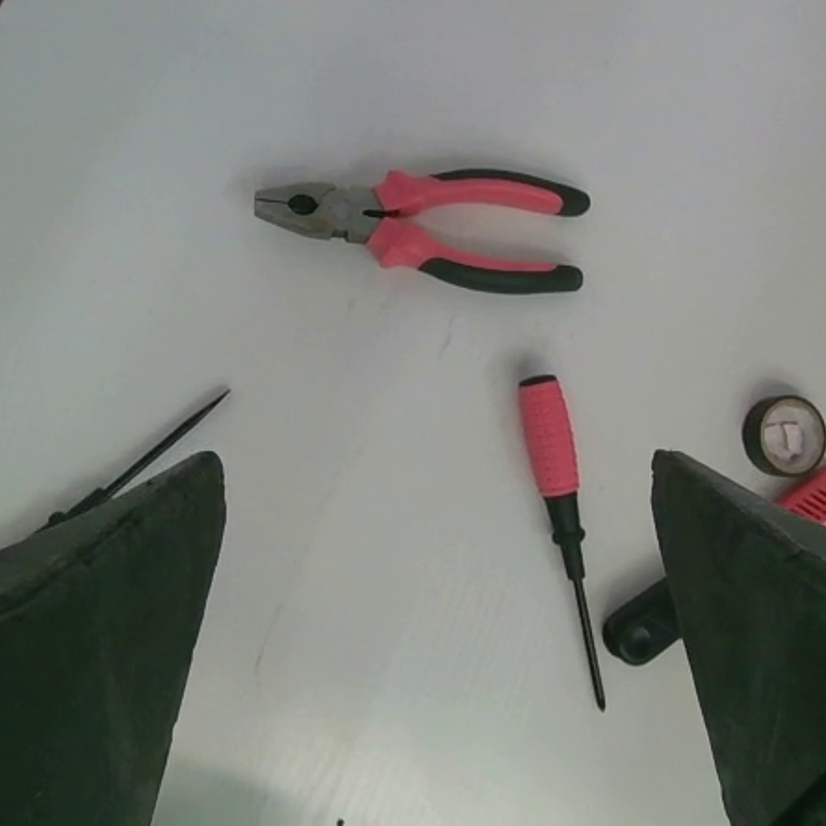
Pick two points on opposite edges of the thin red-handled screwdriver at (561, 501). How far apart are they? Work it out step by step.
True size ≈ 16.4 cm
Edge pixels: (537, 375), (603, 710)
Size in pixels = √((603 − 537)² + (710 − 375)²) = 341 px
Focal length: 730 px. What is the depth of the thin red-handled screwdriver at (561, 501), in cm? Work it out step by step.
Depth = focal length × true size / size in pixels = 730 × 16.4 / 341 = 35.1 cm
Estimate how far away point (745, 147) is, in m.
0.395
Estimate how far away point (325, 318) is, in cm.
33.8
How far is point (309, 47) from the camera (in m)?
0.351
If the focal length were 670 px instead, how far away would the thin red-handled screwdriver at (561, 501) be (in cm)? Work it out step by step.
Depth = focal length × true size / size in pixels = 670 × 16.4 / 341 = 32.2 cm
